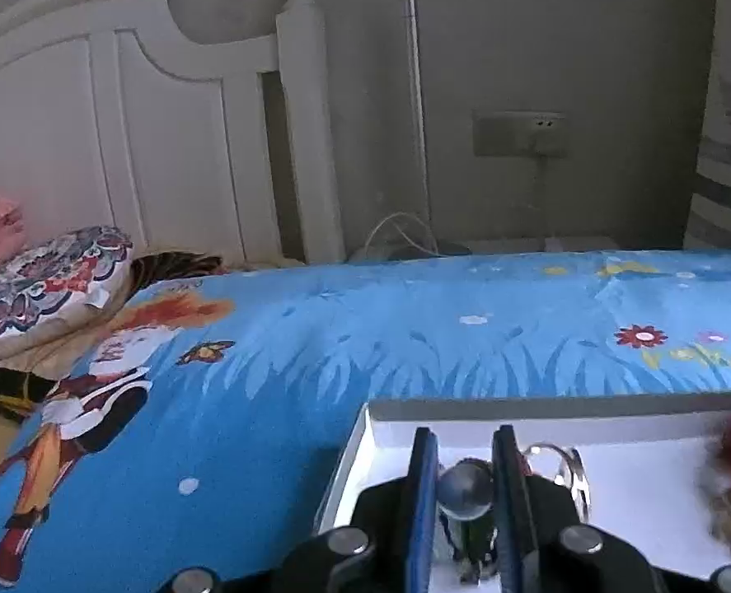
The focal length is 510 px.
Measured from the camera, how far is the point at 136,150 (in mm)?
971

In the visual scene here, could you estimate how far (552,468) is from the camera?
0.197m

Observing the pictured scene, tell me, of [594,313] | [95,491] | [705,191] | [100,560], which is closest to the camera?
[100,560]

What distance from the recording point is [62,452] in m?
0.302

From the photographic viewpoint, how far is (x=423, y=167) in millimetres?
868

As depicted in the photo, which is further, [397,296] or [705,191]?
[705,191]

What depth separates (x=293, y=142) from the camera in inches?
35.48

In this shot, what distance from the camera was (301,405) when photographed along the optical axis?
321 mm

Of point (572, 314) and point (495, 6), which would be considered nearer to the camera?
point (572, 314)

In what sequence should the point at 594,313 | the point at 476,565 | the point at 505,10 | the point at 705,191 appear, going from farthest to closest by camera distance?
the point at 505,10 → the point at 705,191 → the point at 594,313 → the point at 476,565

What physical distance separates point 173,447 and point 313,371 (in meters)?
0.112

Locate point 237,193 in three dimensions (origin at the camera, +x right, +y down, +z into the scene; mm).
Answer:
(-259, -202, 979)

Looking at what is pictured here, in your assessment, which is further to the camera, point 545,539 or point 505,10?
point 505,10

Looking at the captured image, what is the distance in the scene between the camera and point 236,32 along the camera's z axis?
86.3cm

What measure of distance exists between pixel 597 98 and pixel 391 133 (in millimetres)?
390

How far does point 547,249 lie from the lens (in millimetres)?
939

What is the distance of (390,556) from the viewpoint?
0.074 meters

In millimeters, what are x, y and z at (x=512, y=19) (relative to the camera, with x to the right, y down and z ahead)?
(239, -502, 787)

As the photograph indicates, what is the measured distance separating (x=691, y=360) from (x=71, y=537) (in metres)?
0.412

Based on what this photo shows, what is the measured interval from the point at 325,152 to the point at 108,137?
1.647ft

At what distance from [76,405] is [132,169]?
0.786 meters

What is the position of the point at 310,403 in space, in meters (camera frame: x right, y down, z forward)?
(-0.037, 0.068, 0.321)

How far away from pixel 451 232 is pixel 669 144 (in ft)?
1.538
